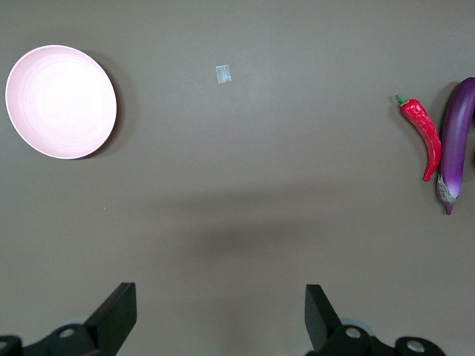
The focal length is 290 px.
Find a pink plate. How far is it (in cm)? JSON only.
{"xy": [61, 101], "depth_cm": 52.8}
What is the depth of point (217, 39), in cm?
50.7
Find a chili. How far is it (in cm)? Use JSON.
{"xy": [423, 133], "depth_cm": 52.3}
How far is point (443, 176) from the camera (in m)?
0.531
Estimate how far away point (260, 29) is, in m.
0.503
